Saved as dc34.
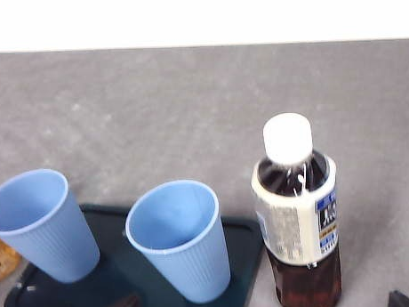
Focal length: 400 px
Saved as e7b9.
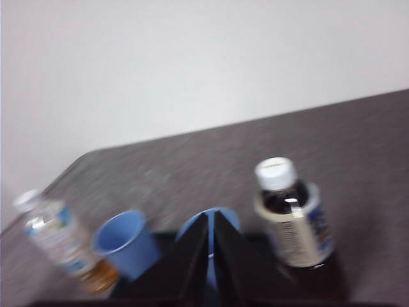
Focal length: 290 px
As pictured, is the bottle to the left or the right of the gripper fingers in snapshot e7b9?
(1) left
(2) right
1
